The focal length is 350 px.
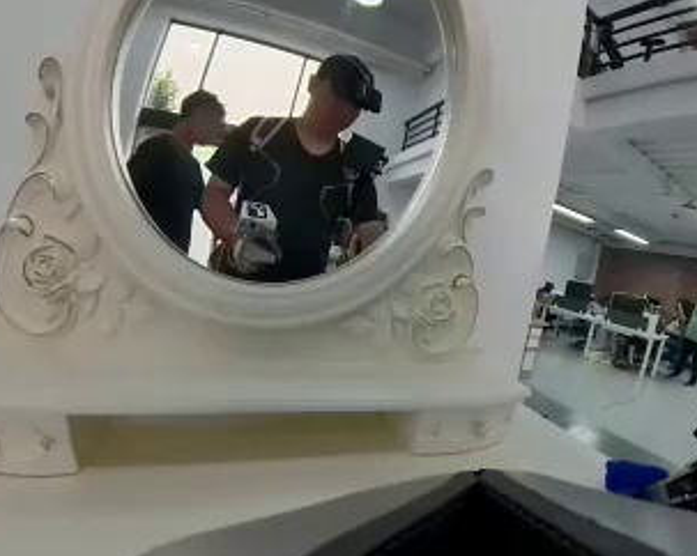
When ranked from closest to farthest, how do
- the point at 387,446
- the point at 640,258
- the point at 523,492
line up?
1. the point at 523,492
2. the point at 387,446
3. the point at 640,258

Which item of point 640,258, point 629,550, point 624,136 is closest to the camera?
point 629,550

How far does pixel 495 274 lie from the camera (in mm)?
561

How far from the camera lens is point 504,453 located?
42.4 centimetres

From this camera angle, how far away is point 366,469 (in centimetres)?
38.9

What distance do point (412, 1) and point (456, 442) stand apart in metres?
0.662

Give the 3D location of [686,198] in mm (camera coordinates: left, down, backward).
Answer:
(-3836, -1072, -2771)

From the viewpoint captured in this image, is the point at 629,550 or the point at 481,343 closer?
the point at 629,550

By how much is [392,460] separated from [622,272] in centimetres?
542.3

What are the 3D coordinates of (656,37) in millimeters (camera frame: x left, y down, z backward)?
(-2385, -2208, -1878)

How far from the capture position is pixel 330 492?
0.346 metres

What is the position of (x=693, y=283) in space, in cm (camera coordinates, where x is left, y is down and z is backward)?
(-513.1, -0.7, -356.1)

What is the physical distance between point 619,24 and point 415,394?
3.879 metres

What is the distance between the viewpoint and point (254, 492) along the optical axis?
33.8cm

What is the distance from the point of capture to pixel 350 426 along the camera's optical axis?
485 millimetres

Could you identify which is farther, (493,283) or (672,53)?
(672,53)

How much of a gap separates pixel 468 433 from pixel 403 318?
188mm

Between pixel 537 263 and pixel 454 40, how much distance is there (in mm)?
431

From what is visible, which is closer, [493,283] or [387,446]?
[387,446]

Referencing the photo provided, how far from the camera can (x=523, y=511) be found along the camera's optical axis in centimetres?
6.8

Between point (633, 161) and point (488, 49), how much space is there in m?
3.536

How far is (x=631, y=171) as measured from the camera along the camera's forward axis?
9.348 ft

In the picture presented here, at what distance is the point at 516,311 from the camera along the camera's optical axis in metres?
0.608
